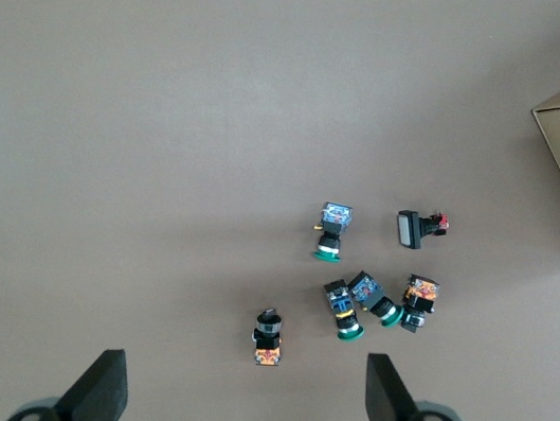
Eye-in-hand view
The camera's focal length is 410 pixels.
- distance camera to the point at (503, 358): 0.605 metres
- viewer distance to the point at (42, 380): 0.601 metres
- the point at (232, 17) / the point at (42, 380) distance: 0.588 metres
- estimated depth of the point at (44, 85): 0.551 metres
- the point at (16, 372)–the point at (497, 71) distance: 0.810 metres
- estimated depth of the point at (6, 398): 0.603 metres
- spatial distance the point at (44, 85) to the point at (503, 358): 0.762 metres
